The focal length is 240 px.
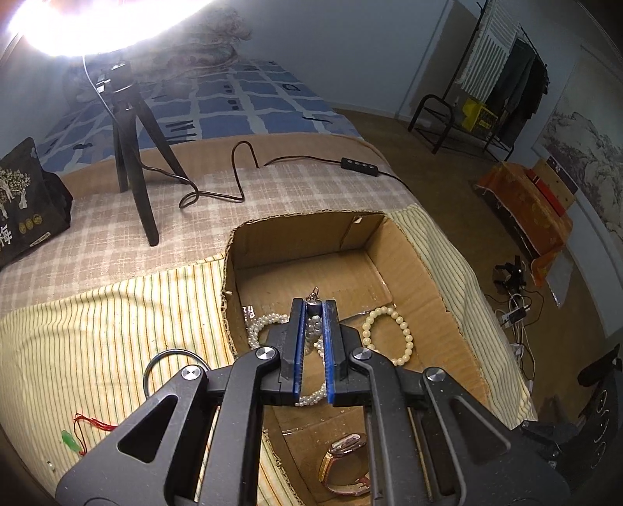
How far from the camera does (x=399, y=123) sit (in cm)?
171.1

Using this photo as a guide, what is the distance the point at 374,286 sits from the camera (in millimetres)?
255

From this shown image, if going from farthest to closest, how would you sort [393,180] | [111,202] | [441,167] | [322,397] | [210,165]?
[441,167]
[393,180]
[210,165]
[111,202]
[322,397]

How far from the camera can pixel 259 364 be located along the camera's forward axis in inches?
2.85

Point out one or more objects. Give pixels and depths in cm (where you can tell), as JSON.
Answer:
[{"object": "ring-light tripod", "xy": [132, 156]}, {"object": "twisted pearl strand", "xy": [314, 329]}, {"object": "striped cloth", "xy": [97, 331]}, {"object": "dark bangle", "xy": [171, 370]}, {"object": "box", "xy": [428, 273], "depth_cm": 20.8}]

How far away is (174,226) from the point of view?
25.3cm

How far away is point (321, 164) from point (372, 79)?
1575mm

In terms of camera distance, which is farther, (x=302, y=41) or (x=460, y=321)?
(x=302, y=41)

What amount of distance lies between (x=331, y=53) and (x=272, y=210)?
1514 millimetres

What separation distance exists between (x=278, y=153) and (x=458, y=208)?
109.2 cm

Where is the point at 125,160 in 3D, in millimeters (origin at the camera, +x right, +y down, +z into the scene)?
(-193, -88, 181)

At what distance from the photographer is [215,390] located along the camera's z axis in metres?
0.064

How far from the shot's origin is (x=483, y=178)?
1222 millimetres

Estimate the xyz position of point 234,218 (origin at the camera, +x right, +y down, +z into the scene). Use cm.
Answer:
(-9.4, -3.3, 28.0)

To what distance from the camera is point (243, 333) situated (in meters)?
0.179

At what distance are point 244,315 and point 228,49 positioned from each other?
37.55 inches

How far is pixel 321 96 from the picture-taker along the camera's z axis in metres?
1.459

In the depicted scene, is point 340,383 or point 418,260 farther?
point 418,260
